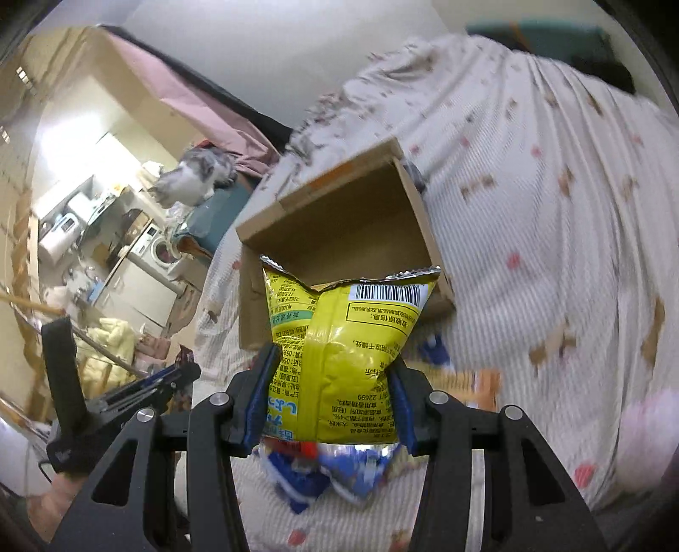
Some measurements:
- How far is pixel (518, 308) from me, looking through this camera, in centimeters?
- approximately 22.7 centimeters
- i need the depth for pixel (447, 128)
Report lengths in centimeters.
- approximately 48.2 centimeters
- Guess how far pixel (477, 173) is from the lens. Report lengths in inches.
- approximately 14.4 inches
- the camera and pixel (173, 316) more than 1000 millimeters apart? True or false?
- true
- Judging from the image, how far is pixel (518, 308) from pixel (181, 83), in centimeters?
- approximately 152.1 centimeters
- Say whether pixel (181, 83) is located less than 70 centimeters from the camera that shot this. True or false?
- false
